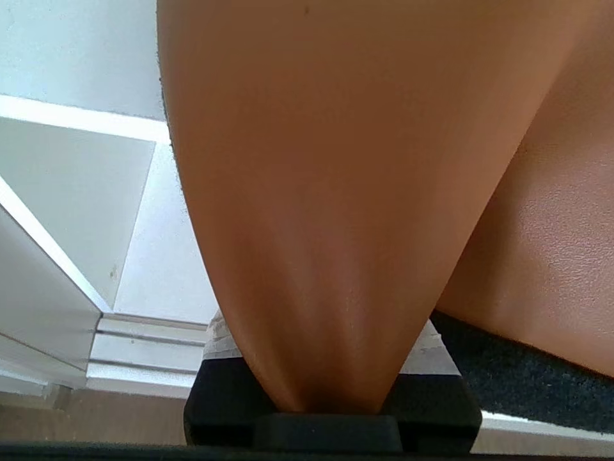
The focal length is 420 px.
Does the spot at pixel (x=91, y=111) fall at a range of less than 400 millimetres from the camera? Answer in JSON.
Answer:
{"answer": true}
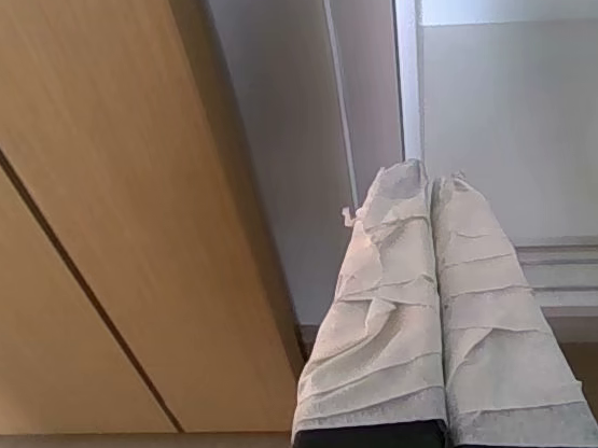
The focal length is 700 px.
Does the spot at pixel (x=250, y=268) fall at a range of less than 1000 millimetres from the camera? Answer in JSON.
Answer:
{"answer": true}
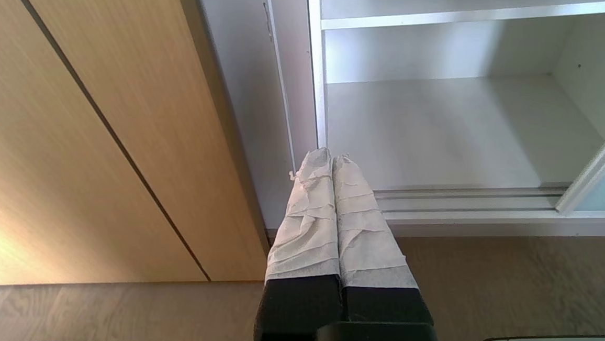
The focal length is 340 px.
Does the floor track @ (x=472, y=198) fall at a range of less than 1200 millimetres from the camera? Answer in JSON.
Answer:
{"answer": true}
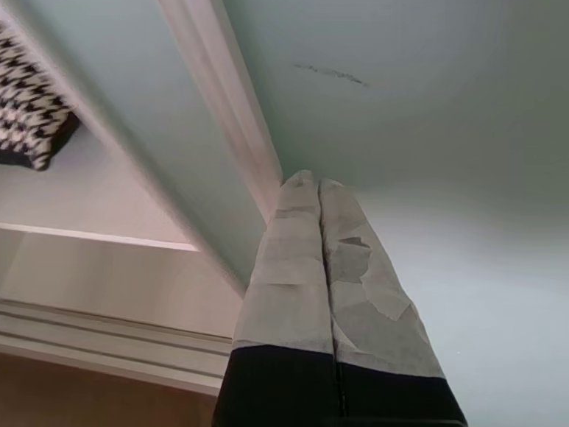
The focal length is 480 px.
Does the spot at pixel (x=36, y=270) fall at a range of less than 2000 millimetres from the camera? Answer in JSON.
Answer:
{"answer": true}
